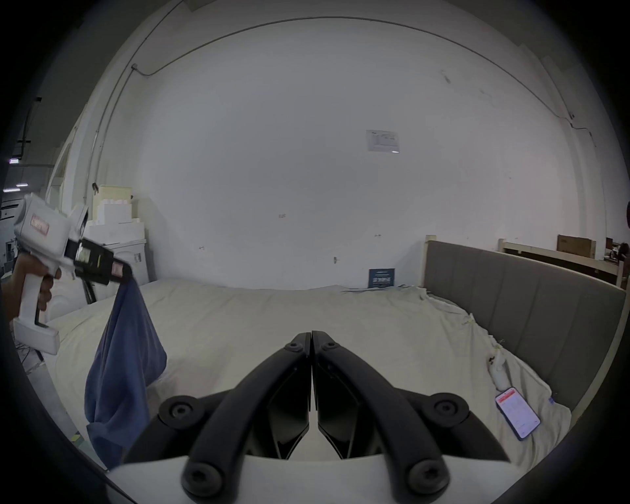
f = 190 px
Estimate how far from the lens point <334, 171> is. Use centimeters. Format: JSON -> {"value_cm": 110.3}
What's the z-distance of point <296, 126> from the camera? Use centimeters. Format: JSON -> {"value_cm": 107.2}
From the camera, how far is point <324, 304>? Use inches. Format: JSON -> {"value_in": 35.1}
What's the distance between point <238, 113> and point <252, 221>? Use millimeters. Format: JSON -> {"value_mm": 870}
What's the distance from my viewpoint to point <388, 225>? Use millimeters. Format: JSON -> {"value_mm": 1126}
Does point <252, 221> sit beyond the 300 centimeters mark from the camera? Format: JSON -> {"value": false}
